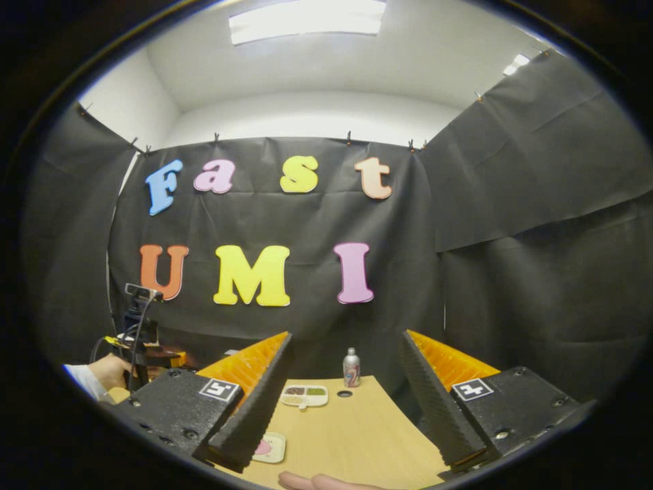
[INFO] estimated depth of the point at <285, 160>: 106cm
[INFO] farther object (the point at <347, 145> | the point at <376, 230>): the point at <347, 145>
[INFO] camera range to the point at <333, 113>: 165cm
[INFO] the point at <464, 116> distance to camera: 72cm
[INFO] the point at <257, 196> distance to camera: 100cm
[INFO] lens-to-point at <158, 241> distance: 82cm
